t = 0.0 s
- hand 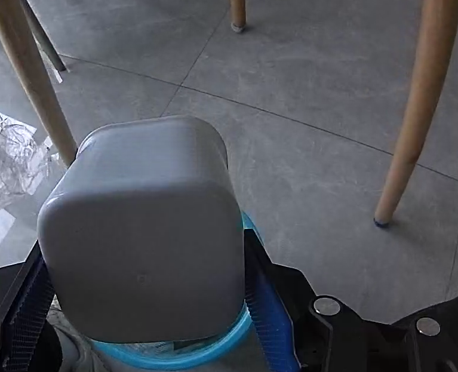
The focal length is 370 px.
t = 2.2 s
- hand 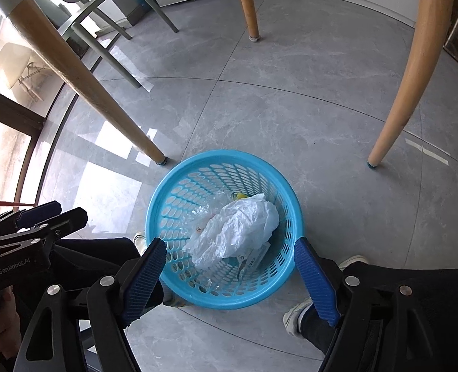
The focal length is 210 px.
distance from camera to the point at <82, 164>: 79.6 centimetres
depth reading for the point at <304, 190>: 53.7 centimetres
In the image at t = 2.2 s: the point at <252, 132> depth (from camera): 61.1 centimetres
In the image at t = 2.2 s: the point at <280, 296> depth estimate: 49.0 centimetres
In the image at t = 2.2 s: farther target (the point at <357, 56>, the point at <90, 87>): the point at <357, 56>
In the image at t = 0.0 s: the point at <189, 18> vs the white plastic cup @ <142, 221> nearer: the white plastic cup @ <142, 221>
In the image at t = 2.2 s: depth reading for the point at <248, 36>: 71.7 centimetres
